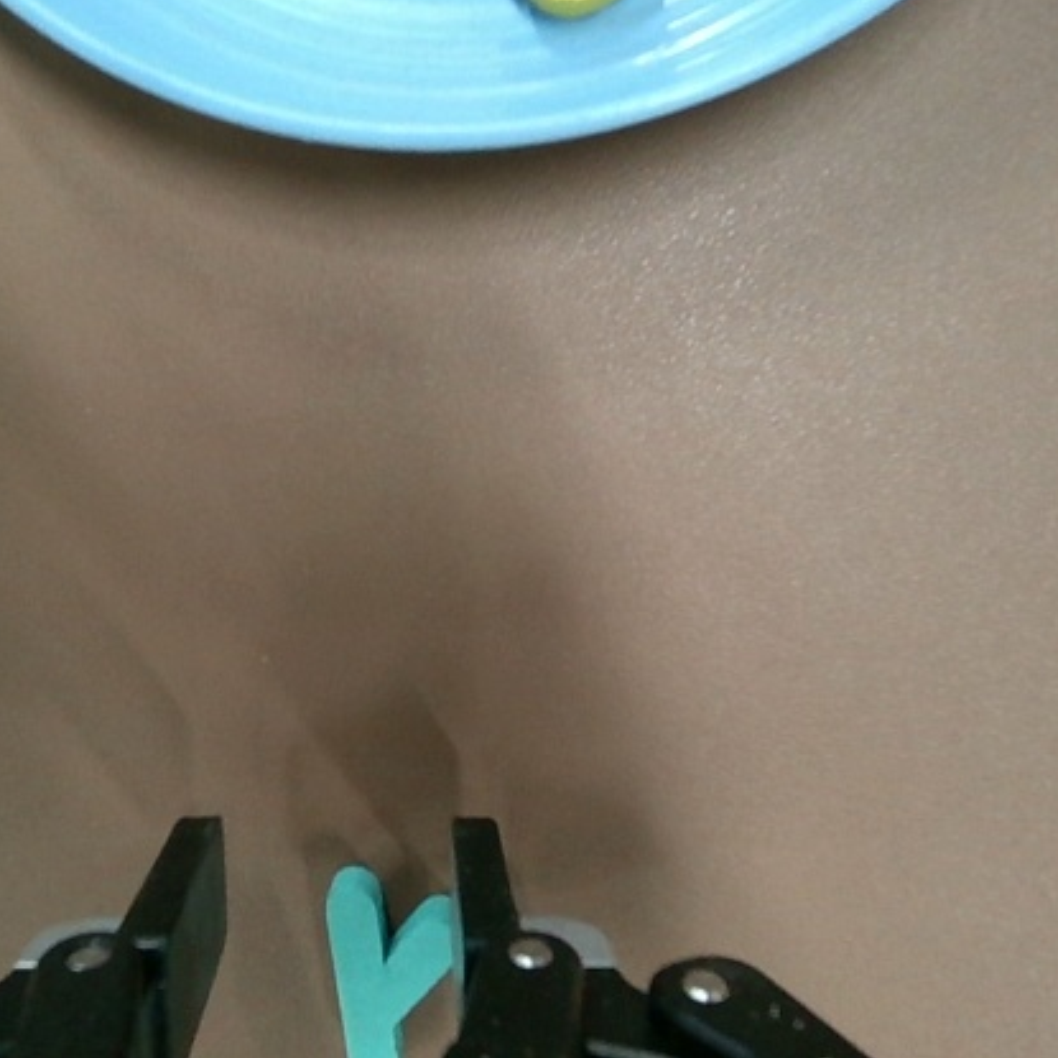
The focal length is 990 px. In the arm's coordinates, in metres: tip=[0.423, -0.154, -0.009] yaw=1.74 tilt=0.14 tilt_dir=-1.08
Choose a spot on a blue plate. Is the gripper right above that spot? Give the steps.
Blue plate: pixel (345, 11)
Going straight down, the gripper lands at: (333, 874)
Error right in the picture ≈ 0.004 m
Error up in the picture ≈ 0.136 m
Picture right, in the arm's axes = (cos(yaw), sin(yaw)) = (cos(1.74), sin(1.74)) = (-0.168, 0.986)
Picture up, in the arm's axes = (-sin(yaw), cos(yaw)) = (-0.986, -0.168)
Move = error right × picture right + error up × picture up = 0.004 × (-0.168, 0.986) + 0.136 × (-0.986, -0.168) = (-0.135, -0.019) m
Target = tip + move = (0.423, -0.154) + (-0.135, -0.019) = (0.288, -0.173) m
Distance to move = √((-0.135)² + (-0.019)²) = 0.136 m
Lined up (within 0.02 m)? 0.136 ≥ 0.02, so no
